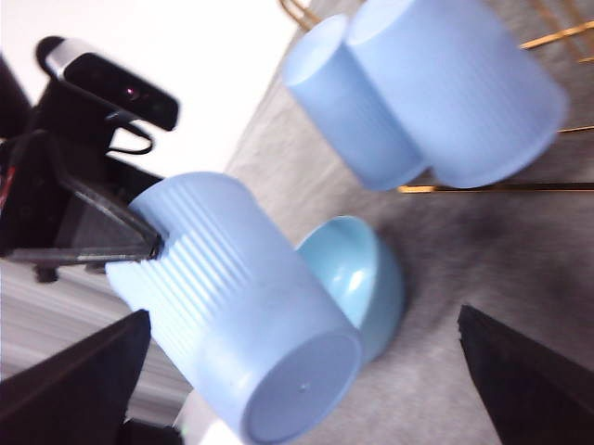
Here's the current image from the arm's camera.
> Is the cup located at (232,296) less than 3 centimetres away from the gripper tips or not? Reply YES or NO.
NO.
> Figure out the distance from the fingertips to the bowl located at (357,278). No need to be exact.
22 centimetres in a straight line.
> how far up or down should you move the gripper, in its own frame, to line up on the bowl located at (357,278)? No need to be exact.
It's 9 centimetres down in the gripper's frame.
